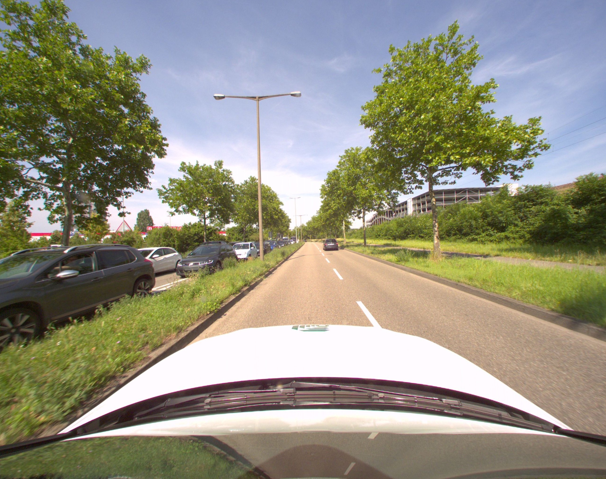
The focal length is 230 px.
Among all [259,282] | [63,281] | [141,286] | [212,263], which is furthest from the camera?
[212,263]

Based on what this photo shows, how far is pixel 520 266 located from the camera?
740cm

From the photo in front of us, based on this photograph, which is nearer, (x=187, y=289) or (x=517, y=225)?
(x=187, y=289)

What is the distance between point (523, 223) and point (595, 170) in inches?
199

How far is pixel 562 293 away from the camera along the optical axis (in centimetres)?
429

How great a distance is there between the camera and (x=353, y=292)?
6307 millimetres

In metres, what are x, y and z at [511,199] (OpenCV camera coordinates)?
(21.02, -3.97, 22.56)

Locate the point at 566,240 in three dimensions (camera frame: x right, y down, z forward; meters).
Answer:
(16.68, 0.05, 14.10)

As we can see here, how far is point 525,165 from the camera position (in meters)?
9.75

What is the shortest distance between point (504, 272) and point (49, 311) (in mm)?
9740

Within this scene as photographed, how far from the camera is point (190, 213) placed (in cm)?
2273

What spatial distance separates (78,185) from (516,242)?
29.9m

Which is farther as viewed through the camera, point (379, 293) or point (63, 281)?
point (379, 293)

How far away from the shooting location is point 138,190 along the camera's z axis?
15.4m

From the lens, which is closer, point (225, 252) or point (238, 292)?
point (238, 292)

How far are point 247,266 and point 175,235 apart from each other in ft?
76.6

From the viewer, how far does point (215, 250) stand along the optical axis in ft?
43.1

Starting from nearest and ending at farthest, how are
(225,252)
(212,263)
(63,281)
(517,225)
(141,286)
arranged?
(63,281) < (141,286) < (212,263) < (225,252) < (517,225)

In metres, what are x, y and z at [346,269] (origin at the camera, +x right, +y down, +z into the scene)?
(2.02, 1.38, 10.46)

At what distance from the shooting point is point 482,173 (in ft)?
37.8

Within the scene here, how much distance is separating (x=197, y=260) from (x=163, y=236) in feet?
76.8

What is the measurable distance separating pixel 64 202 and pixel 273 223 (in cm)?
4175

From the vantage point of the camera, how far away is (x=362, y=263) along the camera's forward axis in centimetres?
1264
